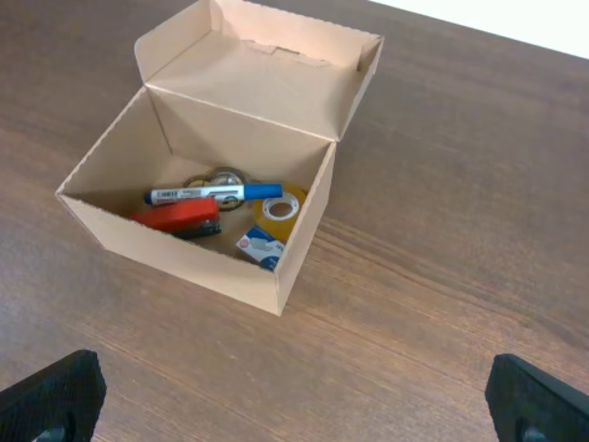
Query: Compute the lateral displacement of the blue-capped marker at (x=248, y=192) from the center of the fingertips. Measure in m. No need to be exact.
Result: Left: 0.05 metres.
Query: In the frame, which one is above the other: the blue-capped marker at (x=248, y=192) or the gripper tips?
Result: The blue-capped marker at (x=248, y=192).
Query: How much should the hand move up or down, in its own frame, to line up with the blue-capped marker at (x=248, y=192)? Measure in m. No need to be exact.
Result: Down: 0.07 metres.
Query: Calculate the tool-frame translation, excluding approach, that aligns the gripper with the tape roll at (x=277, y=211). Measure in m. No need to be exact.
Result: Left: 0.02 metres and down: 0.09 metres.
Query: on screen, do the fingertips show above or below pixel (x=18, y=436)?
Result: Above.
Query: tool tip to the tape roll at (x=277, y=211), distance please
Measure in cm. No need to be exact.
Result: 32 centimetres.
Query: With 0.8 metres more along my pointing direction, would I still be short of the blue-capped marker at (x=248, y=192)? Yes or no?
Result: No.
